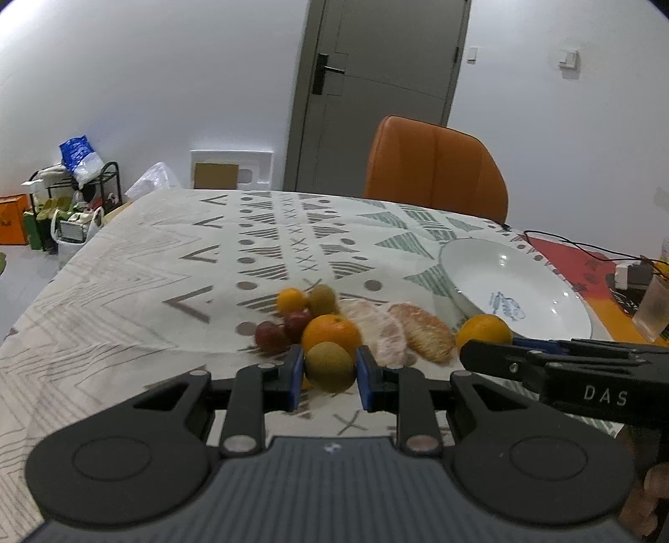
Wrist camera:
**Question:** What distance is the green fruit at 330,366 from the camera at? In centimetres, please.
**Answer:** about 13.2 cm

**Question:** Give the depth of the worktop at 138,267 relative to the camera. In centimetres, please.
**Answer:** about 27.6 cm

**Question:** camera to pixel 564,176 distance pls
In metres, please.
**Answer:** about 0.836 m

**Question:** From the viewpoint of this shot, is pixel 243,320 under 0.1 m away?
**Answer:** no

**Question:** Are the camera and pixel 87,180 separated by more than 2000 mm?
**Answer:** no

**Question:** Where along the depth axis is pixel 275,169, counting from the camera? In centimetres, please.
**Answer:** about 160.0 cm

